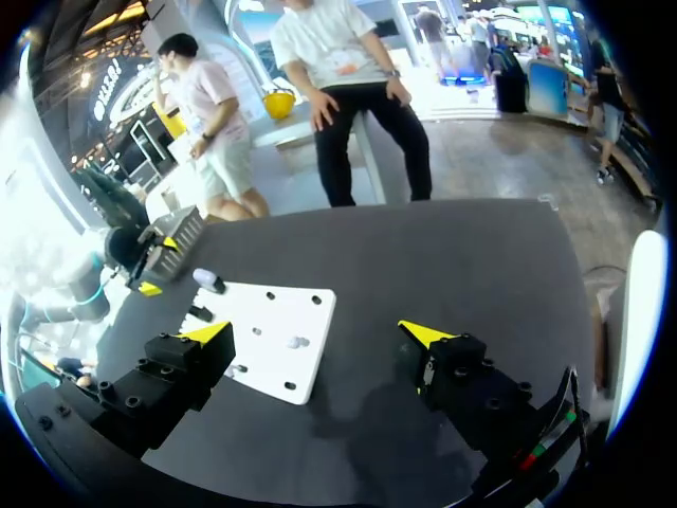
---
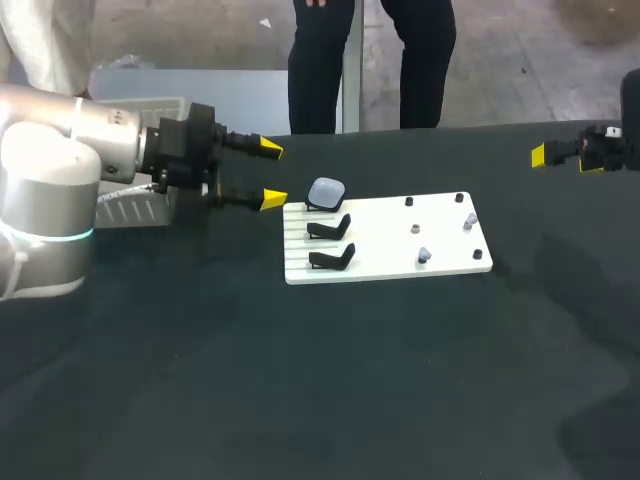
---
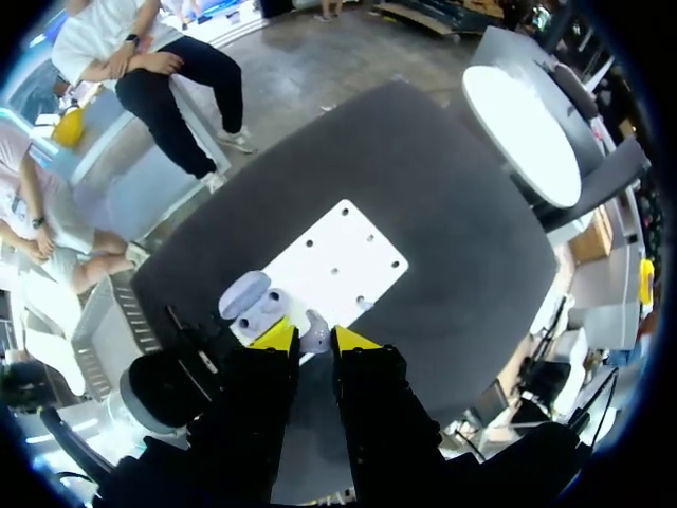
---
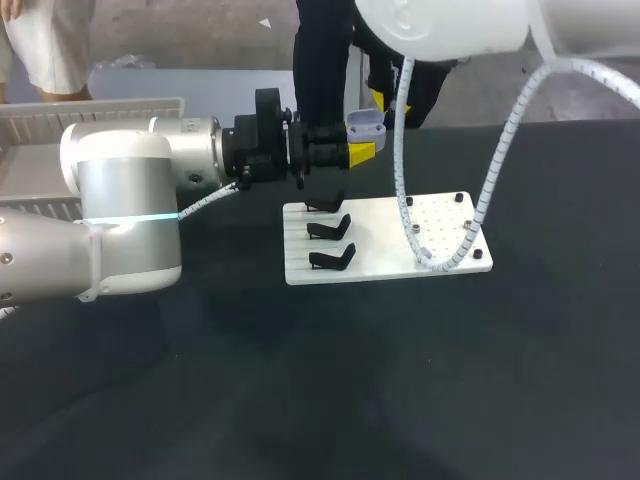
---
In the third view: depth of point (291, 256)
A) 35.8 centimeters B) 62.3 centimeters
A) 35.8 centimeters
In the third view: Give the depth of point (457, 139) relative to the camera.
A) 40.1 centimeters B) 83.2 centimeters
A) 40.1 centimeters
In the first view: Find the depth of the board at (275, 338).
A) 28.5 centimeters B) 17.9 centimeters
A) 28.5 centimeters
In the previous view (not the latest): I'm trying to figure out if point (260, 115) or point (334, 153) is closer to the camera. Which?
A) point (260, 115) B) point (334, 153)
B) point (334, 153)
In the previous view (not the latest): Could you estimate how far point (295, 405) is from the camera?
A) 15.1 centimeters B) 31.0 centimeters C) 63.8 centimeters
B) 31.0 centimeters
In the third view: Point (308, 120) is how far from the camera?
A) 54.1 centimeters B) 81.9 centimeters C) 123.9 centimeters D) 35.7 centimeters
C) 123.9 centimeters
